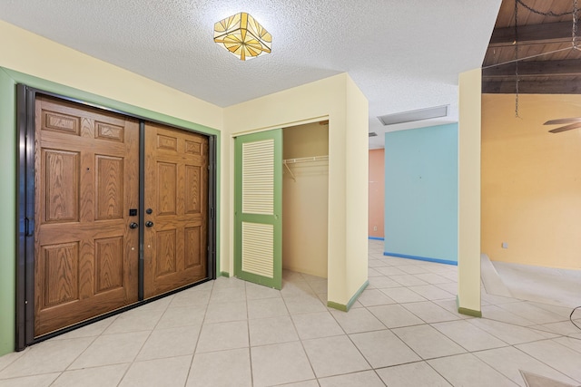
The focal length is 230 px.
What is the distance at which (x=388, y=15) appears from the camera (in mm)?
1683

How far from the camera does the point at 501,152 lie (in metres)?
3.31

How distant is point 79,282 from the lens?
2172 millimetres

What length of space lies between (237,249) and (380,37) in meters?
3.09

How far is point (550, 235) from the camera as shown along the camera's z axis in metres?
3.16

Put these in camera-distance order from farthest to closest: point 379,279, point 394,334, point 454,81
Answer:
1. point 379,279
2. point 454,81
3. point 394,334

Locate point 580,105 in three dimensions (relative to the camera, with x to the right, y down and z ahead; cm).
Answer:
(350, -106, 273)

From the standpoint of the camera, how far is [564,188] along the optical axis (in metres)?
3.07

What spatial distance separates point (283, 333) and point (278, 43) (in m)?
2.61

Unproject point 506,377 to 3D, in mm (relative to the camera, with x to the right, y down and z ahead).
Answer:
(1460, 1248, 1530)

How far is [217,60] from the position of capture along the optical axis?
2.25 meters

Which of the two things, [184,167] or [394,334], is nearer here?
[394,334]

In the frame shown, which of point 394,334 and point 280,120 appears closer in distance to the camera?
point 394,334

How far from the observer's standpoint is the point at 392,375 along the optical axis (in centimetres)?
157

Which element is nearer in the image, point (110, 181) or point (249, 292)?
point (110, 181)

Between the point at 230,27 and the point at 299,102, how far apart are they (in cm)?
132

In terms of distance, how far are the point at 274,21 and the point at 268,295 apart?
2858mm

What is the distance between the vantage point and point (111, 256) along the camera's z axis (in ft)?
7.85

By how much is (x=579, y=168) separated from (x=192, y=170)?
5119 mm

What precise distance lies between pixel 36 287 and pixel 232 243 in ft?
6.58

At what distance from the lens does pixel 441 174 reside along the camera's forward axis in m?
4.37

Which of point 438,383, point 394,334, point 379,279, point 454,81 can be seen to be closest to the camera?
point 438,383

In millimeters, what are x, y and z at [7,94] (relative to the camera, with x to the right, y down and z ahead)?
(-2192, -767, 1752)
